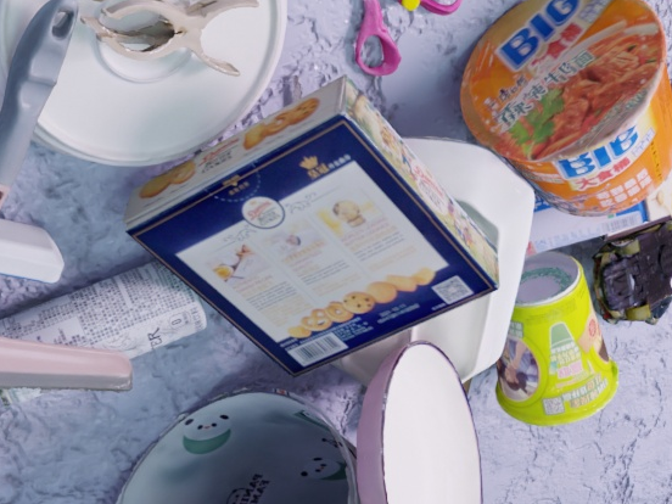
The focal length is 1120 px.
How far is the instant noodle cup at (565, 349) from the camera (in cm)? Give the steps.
Endpoints: (556, 251), (556, 425)
Actual size ≈ 15.1 cm
Size in the image = 425 - 251 = 174 px
Distance = focal length * actual size / size in the image = 1120 * 15.1 / 174 = 97.2 cm
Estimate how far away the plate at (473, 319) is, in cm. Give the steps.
Endpoints: (439, 138), (363, 385)
Actual size ≈ 19.4 cm
Size in the image = sqrt((439 - 363)^2 + (385 - 138)^2) = 258 px
Distance = focal length * actual size / size in the image = 1120 * 19.4 / 258 = 84.2 cm
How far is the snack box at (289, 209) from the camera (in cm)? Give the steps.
Endpoints: (127, 211), (499, 280)
Actual size ≈ 25.3 cm
Size in the image = sqrt((499 - 127)^2 + (280 - 211)^2) = 378 px
Distance = focal length * actual size / size in the image = 1120 * 25.3 / 378 = 75.0 cm
